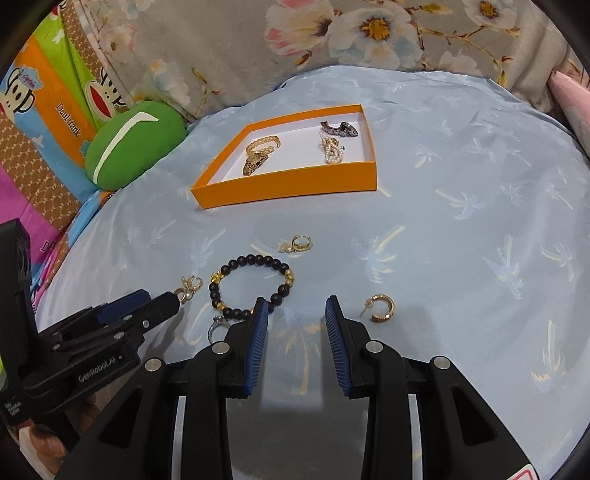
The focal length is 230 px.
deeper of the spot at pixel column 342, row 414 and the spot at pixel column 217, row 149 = spot at pixel column 217, row 149
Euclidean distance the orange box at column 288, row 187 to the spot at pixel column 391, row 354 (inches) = 7.2
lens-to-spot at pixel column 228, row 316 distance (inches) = 6.0
